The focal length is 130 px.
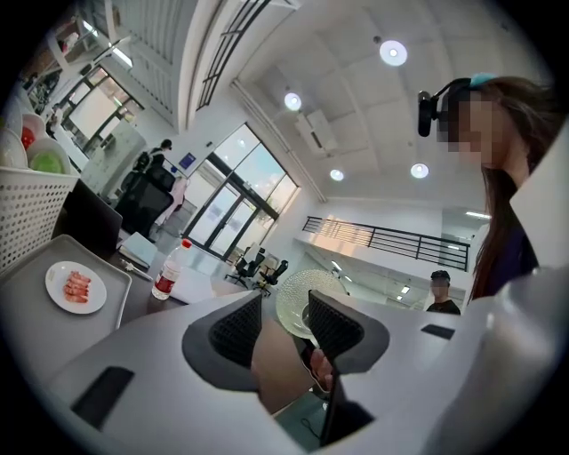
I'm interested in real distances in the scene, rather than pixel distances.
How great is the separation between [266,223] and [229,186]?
1884mm

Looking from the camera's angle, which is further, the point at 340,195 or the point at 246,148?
the point at 340,195

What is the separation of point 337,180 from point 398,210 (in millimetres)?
2663

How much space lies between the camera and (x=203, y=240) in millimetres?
3762

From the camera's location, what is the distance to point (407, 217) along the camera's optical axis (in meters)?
3.503

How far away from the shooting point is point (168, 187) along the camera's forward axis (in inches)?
42.87

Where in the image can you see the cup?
[297, 299]

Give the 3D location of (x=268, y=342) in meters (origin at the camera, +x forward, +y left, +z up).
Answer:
(0.469, 0.076, -0.506)

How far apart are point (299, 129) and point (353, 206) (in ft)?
11.523

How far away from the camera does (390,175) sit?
12.257ft

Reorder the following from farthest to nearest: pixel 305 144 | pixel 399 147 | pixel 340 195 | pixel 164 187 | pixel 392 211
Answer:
1. pixel 340 195
2. pixel 305 144
3. pixel 392 211
4. pixel 399 147
5. pixel 164 187

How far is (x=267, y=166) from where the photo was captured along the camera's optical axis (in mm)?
4697

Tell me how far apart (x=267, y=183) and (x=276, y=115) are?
245.4cm

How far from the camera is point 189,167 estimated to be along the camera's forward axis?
294.9 centimetres

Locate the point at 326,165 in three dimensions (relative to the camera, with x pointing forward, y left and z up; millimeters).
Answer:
(5105, -1634, 2428)

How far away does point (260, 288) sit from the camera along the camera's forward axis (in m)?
3.857

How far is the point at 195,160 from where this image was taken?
300.0cm

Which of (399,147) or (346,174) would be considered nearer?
(399,147)
